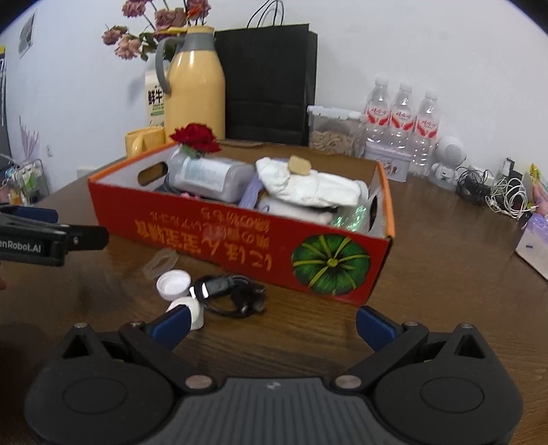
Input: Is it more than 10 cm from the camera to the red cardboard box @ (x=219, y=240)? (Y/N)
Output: Y.
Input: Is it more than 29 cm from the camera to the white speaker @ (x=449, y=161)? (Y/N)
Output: Y.
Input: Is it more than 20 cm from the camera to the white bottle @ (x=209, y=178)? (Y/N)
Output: Y.
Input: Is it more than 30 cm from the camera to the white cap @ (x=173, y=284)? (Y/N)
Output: N.
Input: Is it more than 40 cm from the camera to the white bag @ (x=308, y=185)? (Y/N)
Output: N.
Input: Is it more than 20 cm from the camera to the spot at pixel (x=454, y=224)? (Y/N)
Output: Y.
